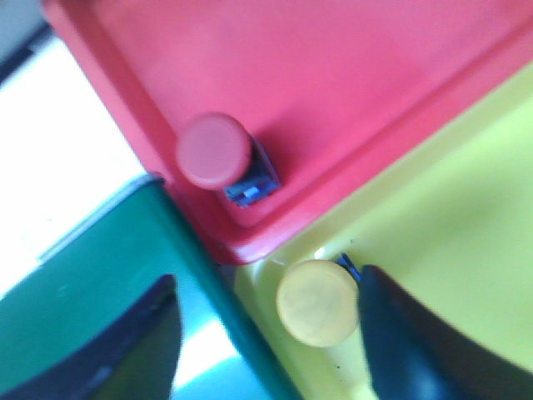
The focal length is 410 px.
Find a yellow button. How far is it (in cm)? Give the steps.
Pixel: (317, 292)
Edge pixels: (316, 260), (318, 346)
Size in pixels = √((318 − 316)² + (346 − 260)²) = 86 px
Physical size ≈ 3.8 cm
Depth = focal length × physical size ÷ size in pixels = 410 × 3.8 ÷ 86 = 18.1 cm
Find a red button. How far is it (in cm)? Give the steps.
Pixel: (215, 143)
Edge pixels: (187, 178), (241, 125)
Size in pixels = √((241 − 187)² + (178 − 125)²) = 76 px
Physical size ≈ 3.7 cm
Depth = focal length × physical size ÷ size in pixels = 410 × 3.7 ÷ 76 = 20.0 cm
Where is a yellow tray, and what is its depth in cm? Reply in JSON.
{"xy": [443, 220], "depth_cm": 24.6}
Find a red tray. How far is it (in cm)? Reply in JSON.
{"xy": [339, 85], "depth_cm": 26.7}
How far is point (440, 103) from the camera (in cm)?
22.3
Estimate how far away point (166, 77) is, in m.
0.297
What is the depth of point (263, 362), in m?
0.198
